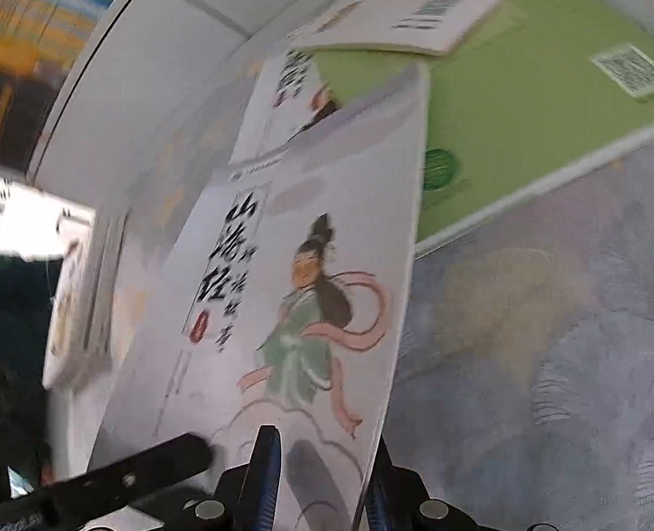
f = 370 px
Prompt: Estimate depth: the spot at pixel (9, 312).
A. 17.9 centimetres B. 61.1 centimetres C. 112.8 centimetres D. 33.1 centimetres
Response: B

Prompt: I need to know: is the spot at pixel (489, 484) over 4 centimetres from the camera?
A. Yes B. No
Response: A

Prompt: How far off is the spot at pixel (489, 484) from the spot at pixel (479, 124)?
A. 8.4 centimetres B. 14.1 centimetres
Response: B

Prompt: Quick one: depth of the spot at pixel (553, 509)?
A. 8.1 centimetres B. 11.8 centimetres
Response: A

